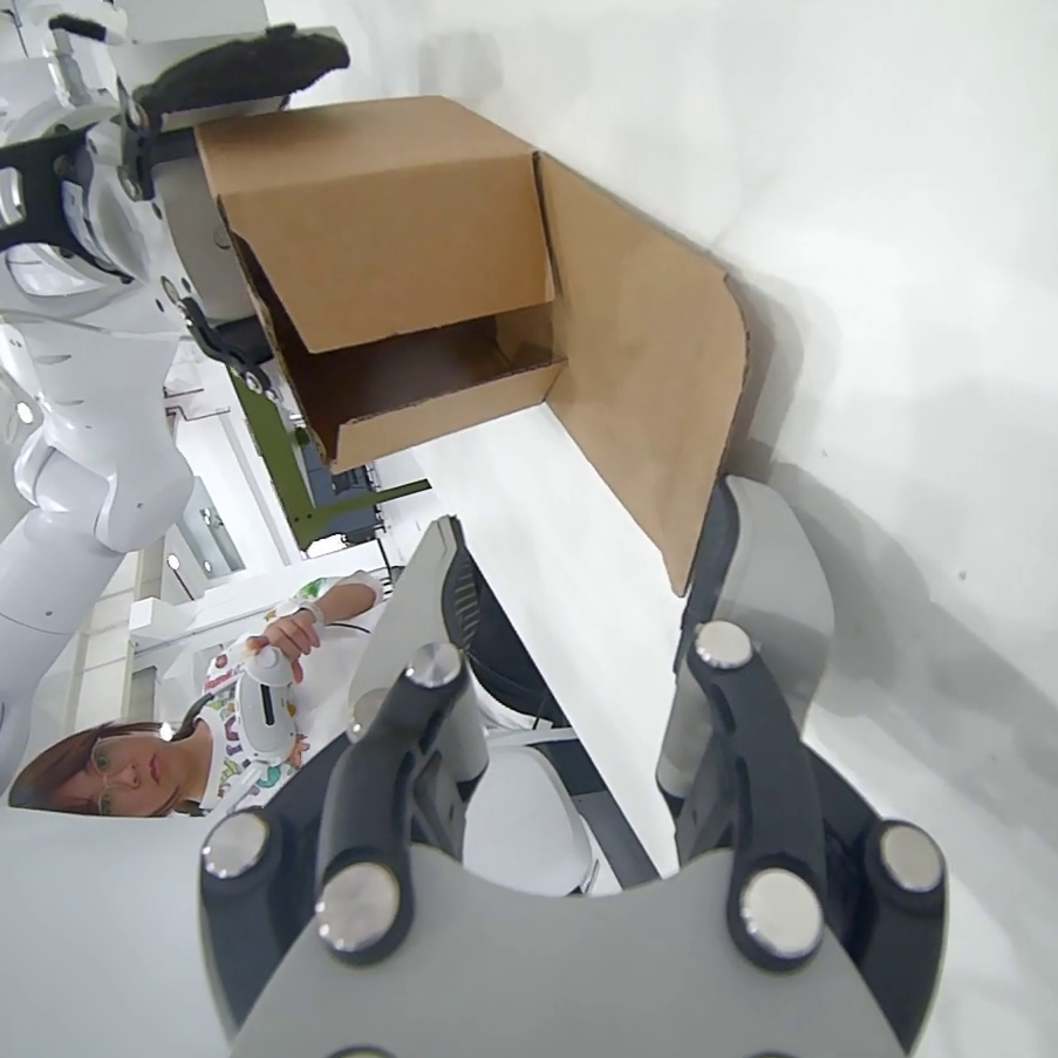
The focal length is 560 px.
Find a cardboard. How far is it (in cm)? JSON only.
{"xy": [436, 277], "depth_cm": 14.3}
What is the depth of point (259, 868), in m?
0.06
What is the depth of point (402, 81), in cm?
22.7
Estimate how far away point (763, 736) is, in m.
0.07
